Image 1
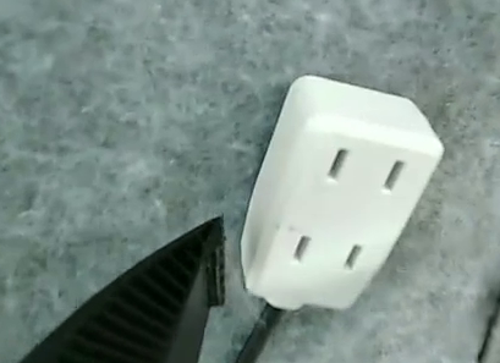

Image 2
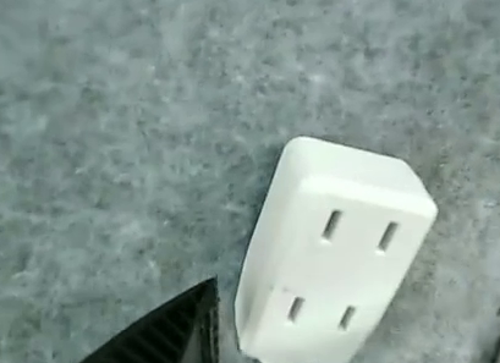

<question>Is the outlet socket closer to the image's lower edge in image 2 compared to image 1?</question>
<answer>Yes.</answer>
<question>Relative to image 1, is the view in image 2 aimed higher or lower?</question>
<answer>Higher.</answer>
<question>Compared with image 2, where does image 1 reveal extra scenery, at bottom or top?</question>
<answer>Bottom.</answer>
